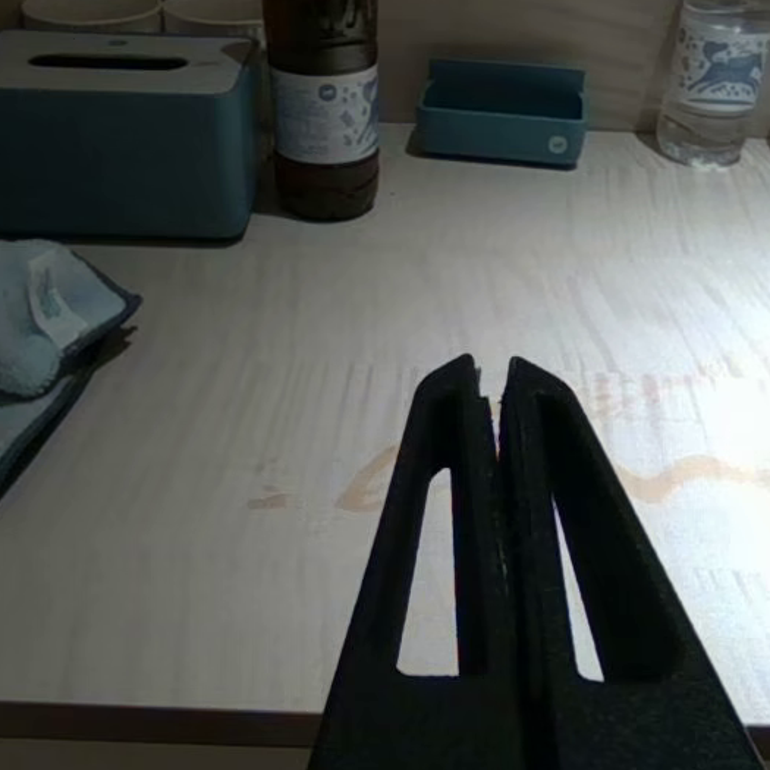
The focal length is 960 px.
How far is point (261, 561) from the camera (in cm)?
35.7
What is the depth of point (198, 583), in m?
0.348
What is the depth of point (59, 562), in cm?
35.4
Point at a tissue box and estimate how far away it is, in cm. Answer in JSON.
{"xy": [99, 129], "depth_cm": 50.0}
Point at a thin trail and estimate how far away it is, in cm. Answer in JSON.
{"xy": [679, 474], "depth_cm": 40.5}
